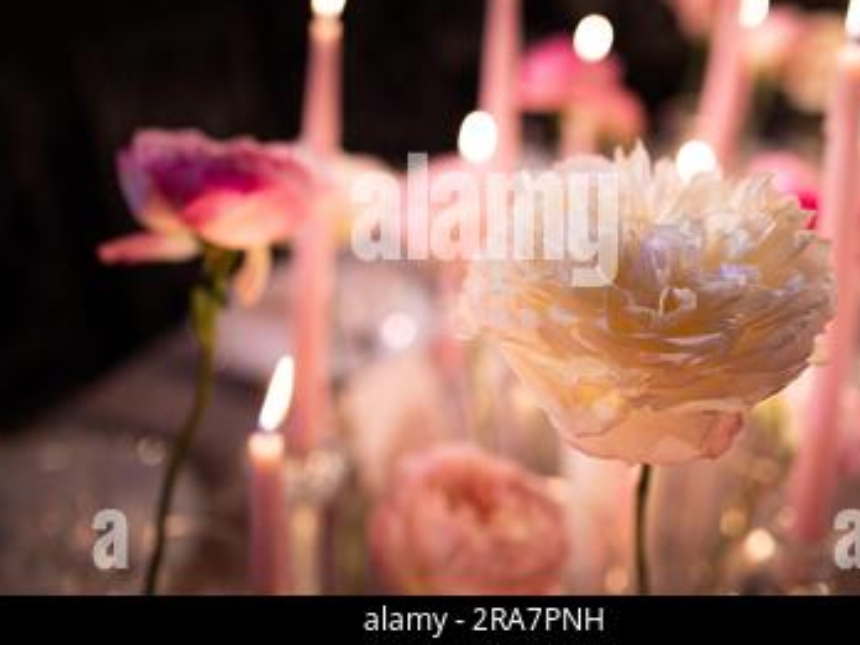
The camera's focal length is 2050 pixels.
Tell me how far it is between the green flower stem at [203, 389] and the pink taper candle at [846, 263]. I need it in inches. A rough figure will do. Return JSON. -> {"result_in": 10}
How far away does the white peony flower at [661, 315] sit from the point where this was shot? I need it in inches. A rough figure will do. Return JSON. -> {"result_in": 25}
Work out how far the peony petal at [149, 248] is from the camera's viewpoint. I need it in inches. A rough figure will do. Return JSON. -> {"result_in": 31}
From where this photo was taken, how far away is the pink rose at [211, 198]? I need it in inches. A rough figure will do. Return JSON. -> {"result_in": 29}
